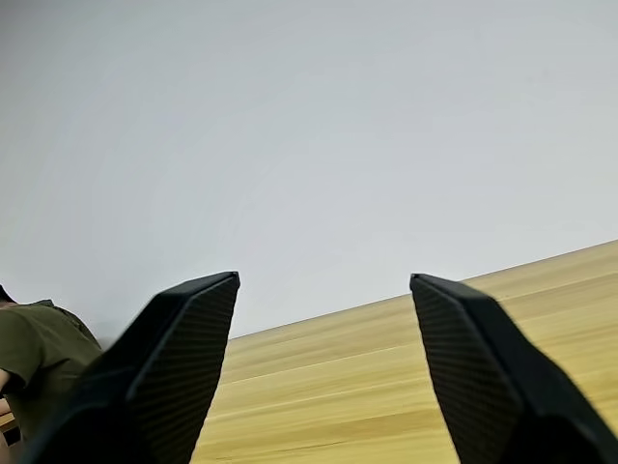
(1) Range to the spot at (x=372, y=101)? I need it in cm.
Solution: Roughly 71.1 cm.
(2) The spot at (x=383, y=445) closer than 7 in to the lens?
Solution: No.
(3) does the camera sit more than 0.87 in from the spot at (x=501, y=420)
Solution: Yes.
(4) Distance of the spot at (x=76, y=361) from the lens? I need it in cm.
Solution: I'd estimate 73.5 cm.
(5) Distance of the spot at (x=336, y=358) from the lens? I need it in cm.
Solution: Approximately 50.4 cm.
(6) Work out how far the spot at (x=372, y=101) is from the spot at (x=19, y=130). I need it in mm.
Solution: I get 1110 mm.
